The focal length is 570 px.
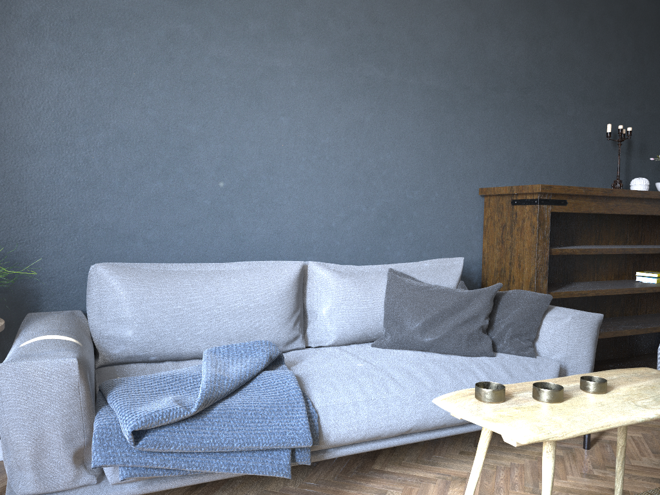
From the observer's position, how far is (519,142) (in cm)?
337

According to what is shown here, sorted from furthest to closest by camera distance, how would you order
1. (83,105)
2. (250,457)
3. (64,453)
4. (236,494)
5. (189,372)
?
(83,105)
(236,494)
(189,372)
(250,457)
(64,453)

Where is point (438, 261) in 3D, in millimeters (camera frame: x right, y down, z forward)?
(546, 24, 2874)

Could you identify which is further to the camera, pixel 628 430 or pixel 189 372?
pixel 628 430

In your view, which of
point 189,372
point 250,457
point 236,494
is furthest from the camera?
point 236,494

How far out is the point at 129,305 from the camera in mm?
2097

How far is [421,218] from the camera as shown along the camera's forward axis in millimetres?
3096

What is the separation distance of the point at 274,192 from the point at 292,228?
196mm

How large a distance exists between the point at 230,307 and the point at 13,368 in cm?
88

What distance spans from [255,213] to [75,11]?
43.2 inches

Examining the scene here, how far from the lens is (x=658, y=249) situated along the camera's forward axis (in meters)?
3.39

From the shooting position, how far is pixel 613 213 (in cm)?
314

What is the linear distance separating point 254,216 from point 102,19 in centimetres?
103

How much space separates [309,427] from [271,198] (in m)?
1.28

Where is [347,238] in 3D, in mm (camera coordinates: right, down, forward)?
(90, -91, 2903)

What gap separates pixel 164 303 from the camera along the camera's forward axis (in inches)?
84.1

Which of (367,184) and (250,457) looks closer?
(250,457)

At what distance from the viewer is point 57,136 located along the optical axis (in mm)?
2290

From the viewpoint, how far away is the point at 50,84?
2.27 m

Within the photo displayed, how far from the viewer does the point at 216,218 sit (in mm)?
2598

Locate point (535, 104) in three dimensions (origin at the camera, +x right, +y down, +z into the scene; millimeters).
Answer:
(1228, -910, 3409)

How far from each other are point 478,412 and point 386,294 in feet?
4.06
